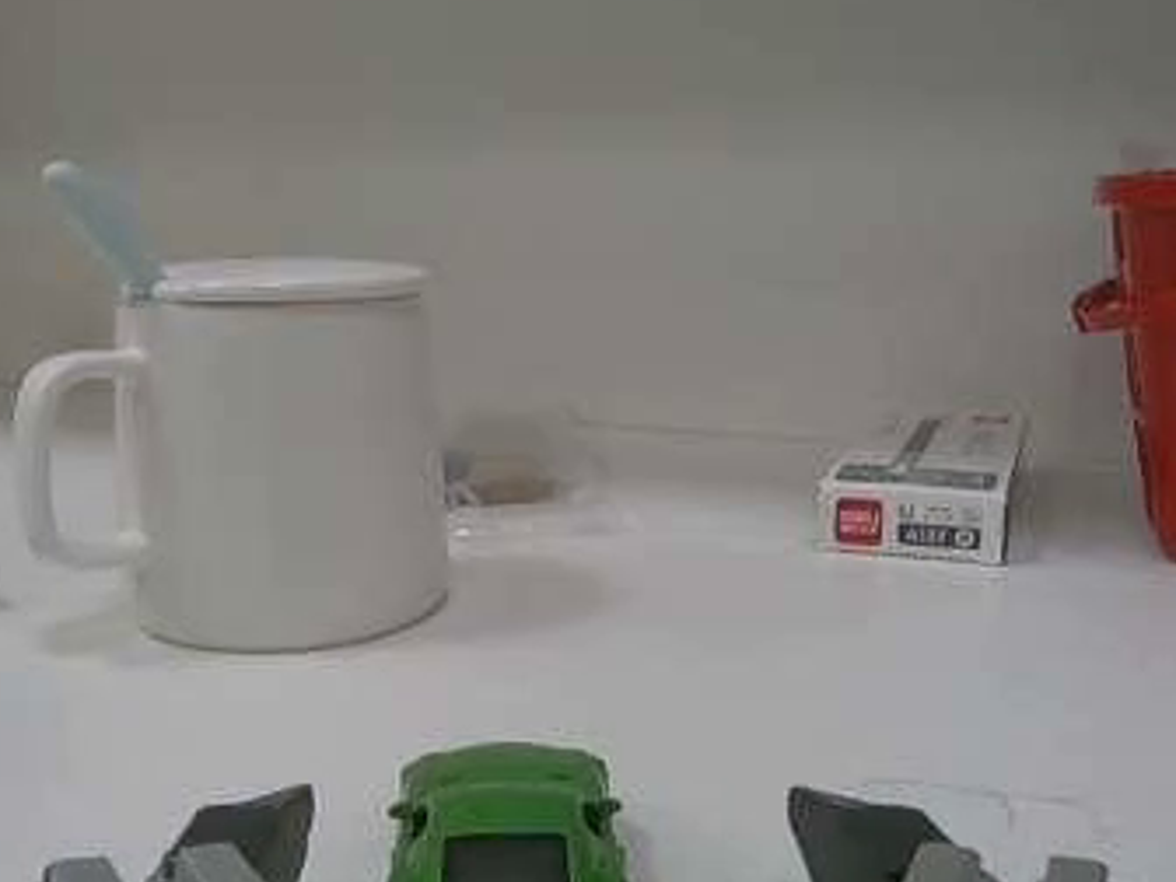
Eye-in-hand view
Let's figure out how wide the white mug is. Answer: 0.108 meters
What's farther from the viewpoint: the car or the white mug? Answer: the white mug
Determine the distance from the white mug to the car. Answer: 0.164 meters
